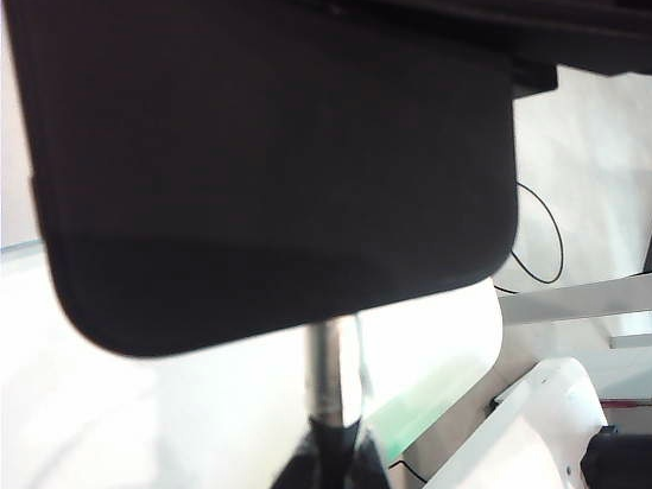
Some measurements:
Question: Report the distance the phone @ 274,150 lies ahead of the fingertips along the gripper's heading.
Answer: 1.3 centimetres

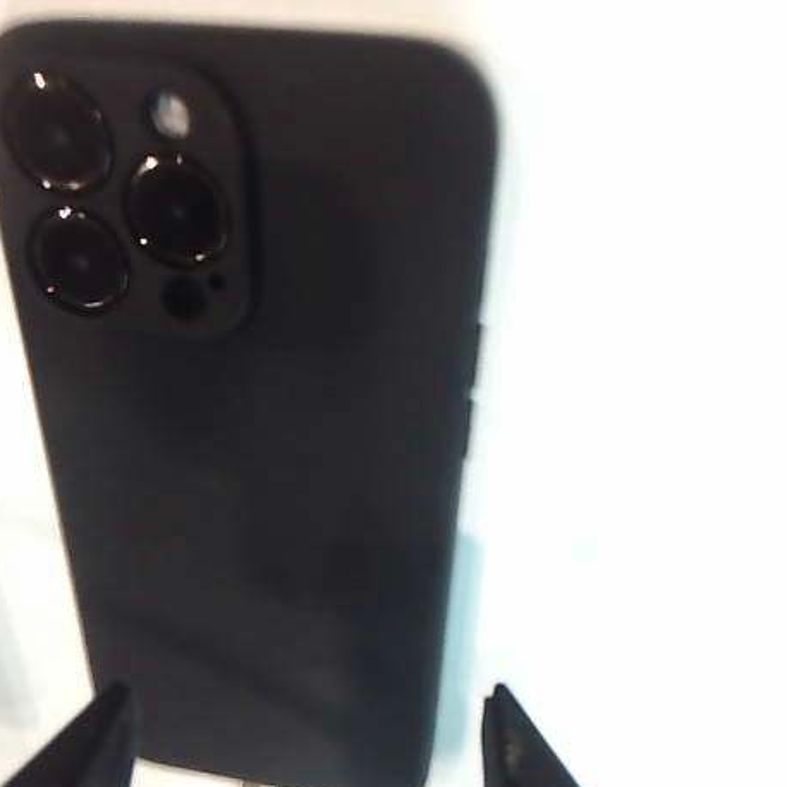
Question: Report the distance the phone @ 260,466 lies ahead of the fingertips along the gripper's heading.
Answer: 4.8 centimetres

